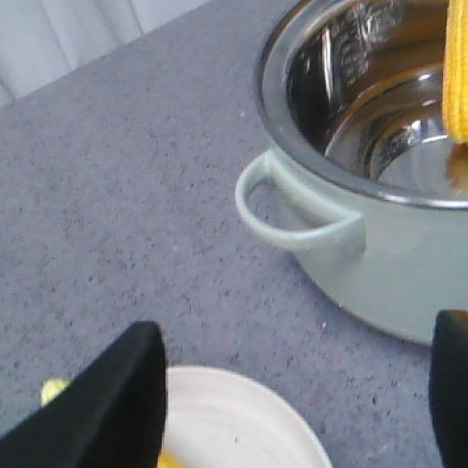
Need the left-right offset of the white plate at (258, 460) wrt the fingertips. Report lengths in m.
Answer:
Should be 0.017 m to the left.
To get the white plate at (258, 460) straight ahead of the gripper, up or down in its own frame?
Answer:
It's down in the gripper's frame.
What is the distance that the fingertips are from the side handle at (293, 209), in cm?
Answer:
22.5 cm away.
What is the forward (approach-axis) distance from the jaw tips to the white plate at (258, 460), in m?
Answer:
0.169 m from the fingertips.
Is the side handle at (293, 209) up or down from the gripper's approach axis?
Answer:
Move the gripper down.
